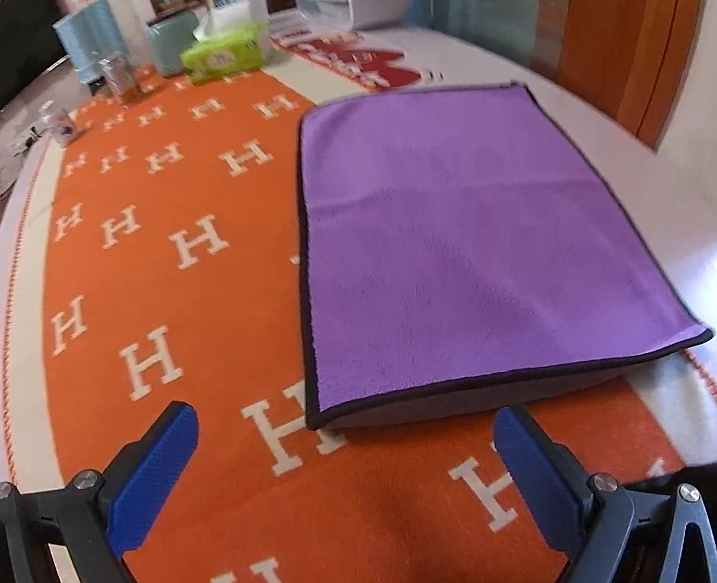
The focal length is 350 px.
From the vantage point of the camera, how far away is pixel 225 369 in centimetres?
20.7

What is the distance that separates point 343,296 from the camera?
222mm

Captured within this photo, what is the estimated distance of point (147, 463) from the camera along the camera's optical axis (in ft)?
0.234

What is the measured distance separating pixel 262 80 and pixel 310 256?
0.362m

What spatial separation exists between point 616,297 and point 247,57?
566 millimetres

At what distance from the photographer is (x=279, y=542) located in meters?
0.149

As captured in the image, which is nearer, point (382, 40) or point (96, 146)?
point (96, 146)

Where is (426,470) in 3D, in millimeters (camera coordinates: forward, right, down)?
(167, 37, 93)

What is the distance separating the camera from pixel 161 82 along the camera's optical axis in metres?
0.523

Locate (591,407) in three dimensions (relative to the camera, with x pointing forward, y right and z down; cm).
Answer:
(17.2, 14.3, 6.8)

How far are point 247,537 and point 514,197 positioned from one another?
0.983 feet

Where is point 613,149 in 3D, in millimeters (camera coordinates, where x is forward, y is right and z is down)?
(308, 299, -168)

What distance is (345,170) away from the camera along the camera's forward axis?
0.286m

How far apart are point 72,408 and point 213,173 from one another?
0.253m

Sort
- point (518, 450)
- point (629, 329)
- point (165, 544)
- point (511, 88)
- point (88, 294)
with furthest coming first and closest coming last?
point (511, 88)
point (88, 294)
point (629, 329)
point (165, 544)
point (518, 450)

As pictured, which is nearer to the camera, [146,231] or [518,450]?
[518,450]

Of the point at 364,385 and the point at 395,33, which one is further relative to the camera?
the point at 395,33

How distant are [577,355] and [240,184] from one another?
0.990 ft

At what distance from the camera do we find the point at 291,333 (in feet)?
0.711

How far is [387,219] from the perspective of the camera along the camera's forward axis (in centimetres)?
25.3

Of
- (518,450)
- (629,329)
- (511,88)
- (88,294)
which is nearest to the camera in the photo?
(518,450)

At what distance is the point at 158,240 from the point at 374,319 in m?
0.207

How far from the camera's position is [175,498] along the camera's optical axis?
0.533ft
